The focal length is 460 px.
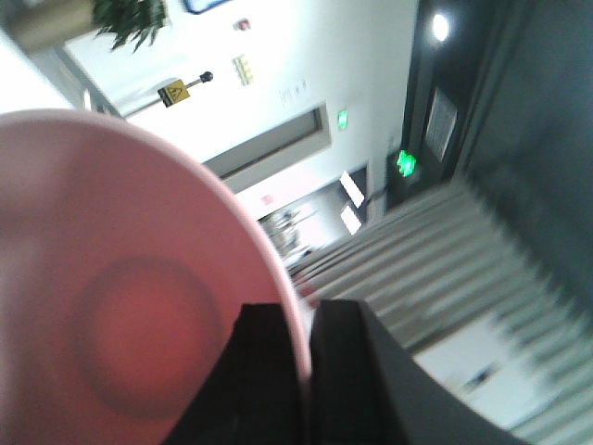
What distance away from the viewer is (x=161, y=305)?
0.499 ft

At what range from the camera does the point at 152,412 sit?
0.14 metres

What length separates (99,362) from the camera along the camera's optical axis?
0.495 ft

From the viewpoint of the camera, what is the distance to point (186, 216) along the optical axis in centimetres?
13.4

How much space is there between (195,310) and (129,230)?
34 millimetres

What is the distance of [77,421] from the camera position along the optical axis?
0.15 metres

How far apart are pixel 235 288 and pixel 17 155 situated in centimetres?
6.8

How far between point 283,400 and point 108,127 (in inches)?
2.70

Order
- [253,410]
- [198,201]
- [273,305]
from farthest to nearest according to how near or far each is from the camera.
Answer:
1. [198,201]
2. [273,305]
3. [253,410]

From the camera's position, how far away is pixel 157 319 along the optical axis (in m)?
0.15

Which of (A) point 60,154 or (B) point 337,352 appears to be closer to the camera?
(B) point 337,352

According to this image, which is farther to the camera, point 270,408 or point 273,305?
point 273,305

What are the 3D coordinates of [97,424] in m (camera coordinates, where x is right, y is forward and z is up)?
(-0.063, 0.147, -0.068)

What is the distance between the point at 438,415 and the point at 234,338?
0.139 ft

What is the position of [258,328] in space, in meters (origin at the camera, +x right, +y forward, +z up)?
(-0.008, 0.098, -0.025)

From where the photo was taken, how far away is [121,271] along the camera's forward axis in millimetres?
151

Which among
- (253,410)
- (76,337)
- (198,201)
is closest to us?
(253,410)

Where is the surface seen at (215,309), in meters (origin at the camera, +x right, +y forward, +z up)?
(-0.026, 0.148, -0.032)

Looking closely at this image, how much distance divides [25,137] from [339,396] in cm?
9.2

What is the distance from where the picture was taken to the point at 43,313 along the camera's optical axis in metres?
0.15

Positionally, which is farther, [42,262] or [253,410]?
[42,262]

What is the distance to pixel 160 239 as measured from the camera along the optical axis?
0.14 meters

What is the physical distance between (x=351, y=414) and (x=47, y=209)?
0.10 m
